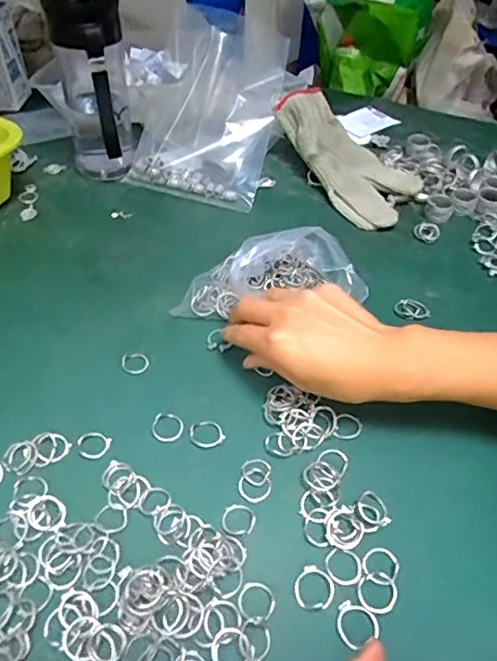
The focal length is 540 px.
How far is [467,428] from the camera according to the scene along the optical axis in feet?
1.266

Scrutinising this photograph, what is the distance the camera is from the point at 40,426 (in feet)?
1.247

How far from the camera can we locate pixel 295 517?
34.1 cm

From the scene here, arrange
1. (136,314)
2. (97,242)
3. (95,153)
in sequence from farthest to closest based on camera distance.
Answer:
1. (95,153)
2. (97,242)
3. (136,314)

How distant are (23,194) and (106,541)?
0.383 metres

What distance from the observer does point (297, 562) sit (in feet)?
1.058

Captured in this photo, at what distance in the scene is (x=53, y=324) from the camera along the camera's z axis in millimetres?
446

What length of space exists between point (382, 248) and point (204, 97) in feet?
0.876

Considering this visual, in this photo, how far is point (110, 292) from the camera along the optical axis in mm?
475

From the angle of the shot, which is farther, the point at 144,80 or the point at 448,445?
the point at 144,80

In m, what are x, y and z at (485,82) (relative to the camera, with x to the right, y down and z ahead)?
(0.663, -0.693, 1.485)

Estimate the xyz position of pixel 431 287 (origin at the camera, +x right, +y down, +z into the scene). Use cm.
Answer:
(16.4, -3.8, 48.3)

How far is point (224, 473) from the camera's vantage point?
360 mm

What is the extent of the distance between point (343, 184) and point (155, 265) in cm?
21.5

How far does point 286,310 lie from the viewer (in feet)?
1.178

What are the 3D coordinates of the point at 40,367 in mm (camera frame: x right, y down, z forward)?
(-158, 28, 413)

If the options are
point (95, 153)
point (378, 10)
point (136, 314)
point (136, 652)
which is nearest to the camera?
point (136, 652)

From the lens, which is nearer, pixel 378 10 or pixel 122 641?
pixel 122 641

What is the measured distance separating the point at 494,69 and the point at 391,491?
149.1cm

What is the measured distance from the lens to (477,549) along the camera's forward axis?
0.338 m

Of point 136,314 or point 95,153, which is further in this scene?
point 95,153

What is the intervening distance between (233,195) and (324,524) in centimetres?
34.9

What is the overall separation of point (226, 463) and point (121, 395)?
95mm
